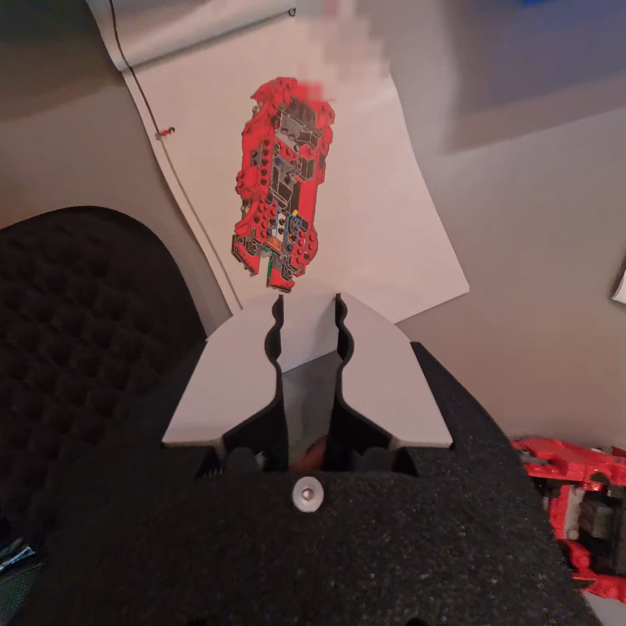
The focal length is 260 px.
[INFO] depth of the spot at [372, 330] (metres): 0.098
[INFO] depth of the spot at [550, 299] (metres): 0.148
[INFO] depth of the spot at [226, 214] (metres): 0.146
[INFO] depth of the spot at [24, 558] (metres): 0.198
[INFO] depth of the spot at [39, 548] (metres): 0.133
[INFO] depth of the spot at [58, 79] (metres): 0.142
